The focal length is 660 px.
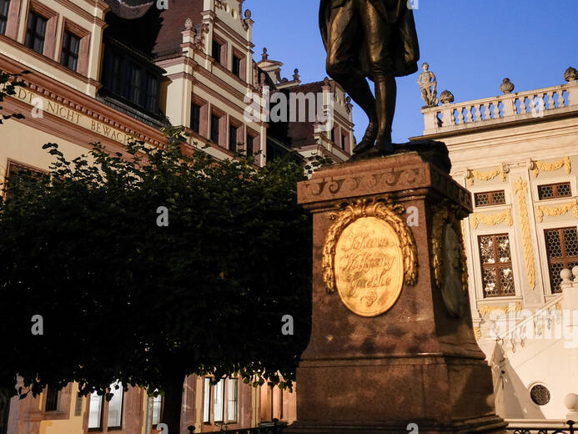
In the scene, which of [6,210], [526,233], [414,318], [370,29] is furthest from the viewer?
[526,233]

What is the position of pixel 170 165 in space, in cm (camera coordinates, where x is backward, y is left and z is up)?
(-1275, 229, 101)

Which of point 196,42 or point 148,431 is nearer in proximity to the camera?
point 148,431

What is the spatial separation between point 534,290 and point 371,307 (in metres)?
20.3

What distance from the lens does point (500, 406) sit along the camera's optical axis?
66.4ft

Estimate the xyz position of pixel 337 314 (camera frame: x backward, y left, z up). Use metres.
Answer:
(-5.32, -0.38, -0.75)

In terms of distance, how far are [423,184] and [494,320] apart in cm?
1983

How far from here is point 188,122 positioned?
84.8 ft

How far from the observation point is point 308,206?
5.65 meters

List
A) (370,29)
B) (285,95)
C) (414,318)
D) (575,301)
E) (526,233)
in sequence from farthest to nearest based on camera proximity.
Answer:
(285,95)
(526,233)
(575,301)
(370,29)
(414,318)

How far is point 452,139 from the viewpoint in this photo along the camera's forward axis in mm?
26431

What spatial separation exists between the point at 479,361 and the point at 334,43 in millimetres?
3091

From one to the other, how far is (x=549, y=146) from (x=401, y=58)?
20714 mm

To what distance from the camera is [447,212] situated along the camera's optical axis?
5.61m

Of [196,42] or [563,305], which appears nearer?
[563,305]

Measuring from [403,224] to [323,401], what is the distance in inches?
57.1

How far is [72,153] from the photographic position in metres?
20.3

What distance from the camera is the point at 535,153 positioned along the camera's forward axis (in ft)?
82.3

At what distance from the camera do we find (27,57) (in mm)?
19333

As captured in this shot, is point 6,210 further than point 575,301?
No

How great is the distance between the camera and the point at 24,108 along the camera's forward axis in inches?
746

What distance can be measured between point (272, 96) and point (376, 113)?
3180 centimetres

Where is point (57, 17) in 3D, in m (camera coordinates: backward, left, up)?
(-20.87, 7.50, 6.45)
